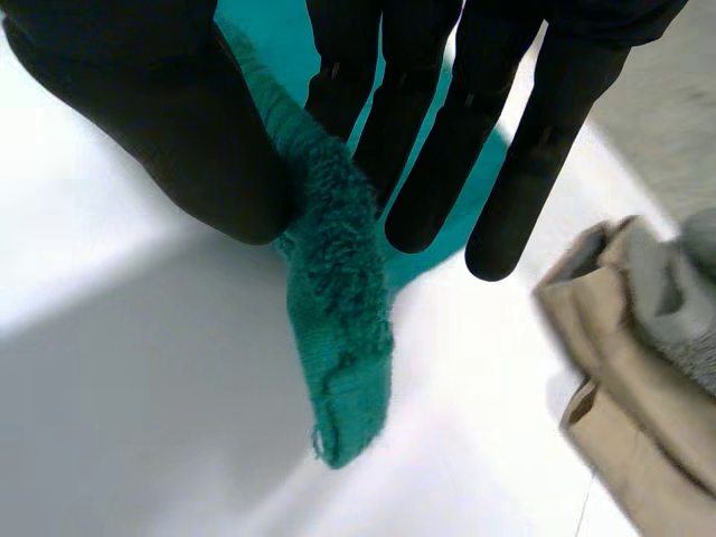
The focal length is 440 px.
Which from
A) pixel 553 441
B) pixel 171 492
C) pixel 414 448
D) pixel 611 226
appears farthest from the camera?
pixel 611 226

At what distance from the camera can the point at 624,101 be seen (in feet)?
1.84

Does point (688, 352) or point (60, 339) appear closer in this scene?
point (60, 339)

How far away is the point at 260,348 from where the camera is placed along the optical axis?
0.18 m

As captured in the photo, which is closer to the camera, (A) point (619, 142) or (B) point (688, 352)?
(B) point (688, 352)

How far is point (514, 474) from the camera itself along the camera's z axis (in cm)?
22.4

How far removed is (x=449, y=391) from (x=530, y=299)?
0.372 feet

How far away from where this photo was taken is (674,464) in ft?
0.83

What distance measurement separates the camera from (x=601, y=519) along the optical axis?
9.44 inches

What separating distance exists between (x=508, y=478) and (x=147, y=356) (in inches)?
7.15

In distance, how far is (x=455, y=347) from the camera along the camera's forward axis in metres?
0.24

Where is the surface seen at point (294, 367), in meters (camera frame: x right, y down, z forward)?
(-0.025, 0.043, 0.186)

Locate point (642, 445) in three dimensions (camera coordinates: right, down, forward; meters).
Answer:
(0.166, 0.104, 0.251)

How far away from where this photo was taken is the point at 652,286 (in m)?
0.27

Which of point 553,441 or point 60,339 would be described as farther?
point 553,441

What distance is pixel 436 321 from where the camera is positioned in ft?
0.79

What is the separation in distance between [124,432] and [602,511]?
248 millimetres

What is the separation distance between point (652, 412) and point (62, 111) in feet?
1.10

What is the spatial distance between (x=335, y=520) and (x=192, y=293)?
0.11 meters

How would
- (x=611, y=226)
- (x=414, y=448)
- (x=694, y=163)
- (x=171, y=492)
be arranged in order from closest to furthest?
1. (x=171, y=492)
2. (x=414, y=448)
3. (x=611, y=226)
4. (x=694, y=163)

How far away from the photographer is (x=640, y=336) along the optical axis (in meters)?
0.26

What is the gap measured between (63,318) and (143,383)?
3.6 cm

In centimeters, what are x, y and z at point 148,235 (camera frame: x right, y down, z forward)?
(-8.3, -1.2, 17.8)
